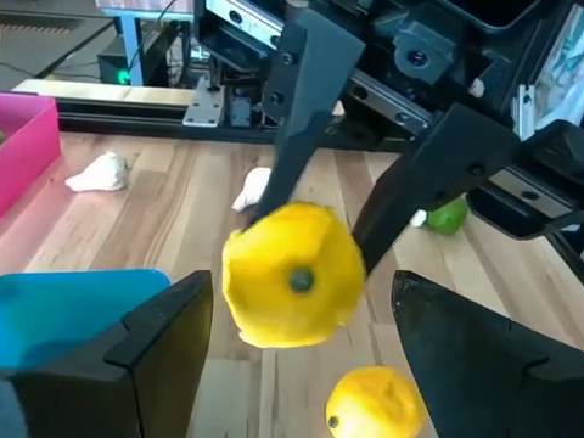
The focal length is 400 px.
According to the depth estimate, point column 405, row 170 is 13.8 cm from the camera.
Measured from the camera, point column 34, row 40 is 338.7 cm away.
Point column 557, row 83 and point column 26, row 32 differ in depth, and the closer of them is point column 557, row 83.
